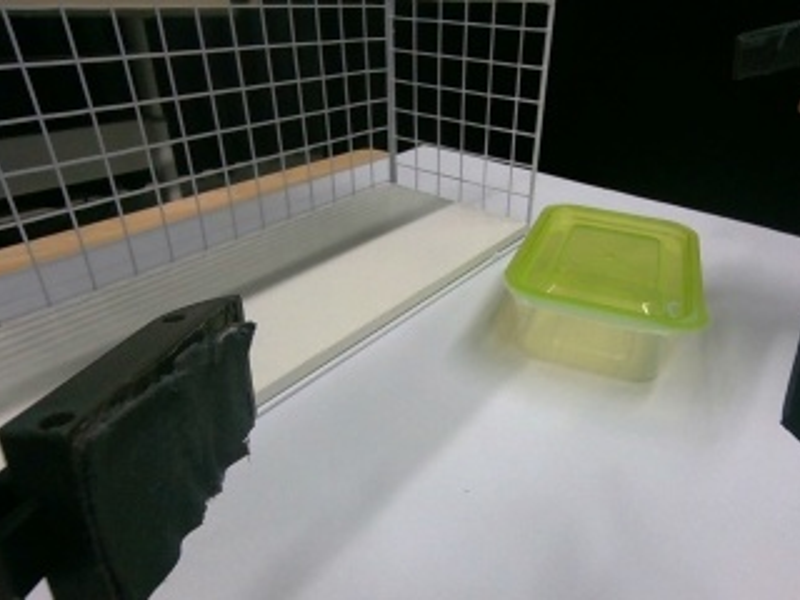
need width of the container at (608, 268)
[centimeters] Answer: The width across the container at (608, 268) works out to 11.0 centimeters.
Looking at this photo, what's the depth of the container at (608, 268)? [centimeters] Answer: The camera sees the container at (608, 268) at a depth of 34.1 centimeters.
